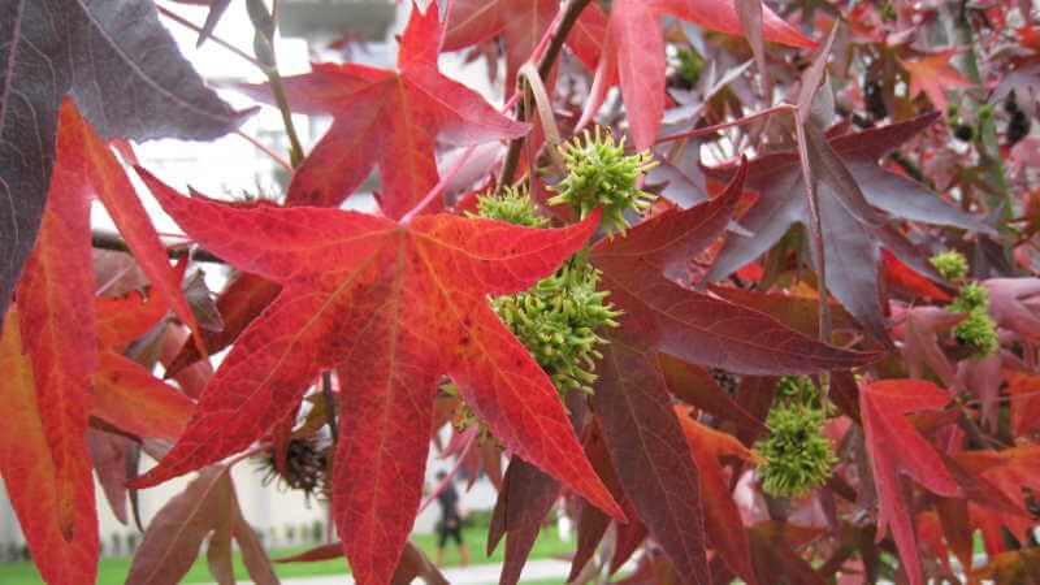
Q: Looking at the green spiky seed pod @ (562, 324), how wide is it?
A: 3 centimeters.
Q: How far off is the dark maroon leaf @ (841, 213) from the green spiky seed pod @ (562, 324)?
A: 16 centimeters.
